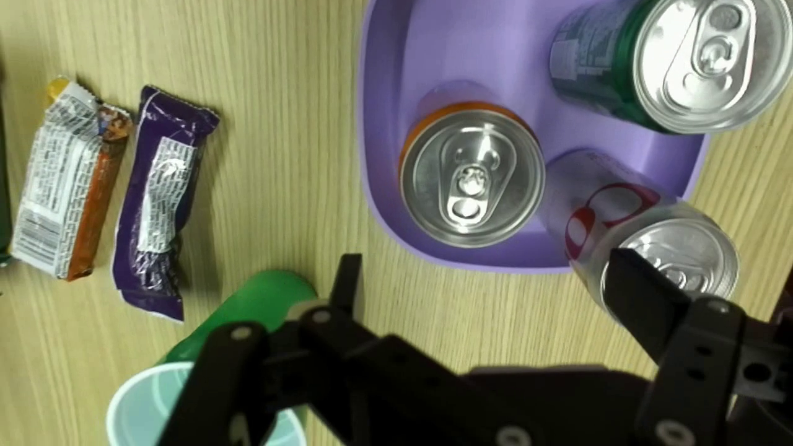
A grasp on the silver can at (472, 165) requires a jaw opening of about 0.058 m.
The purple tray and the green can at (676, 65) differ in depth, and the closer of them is the green can.
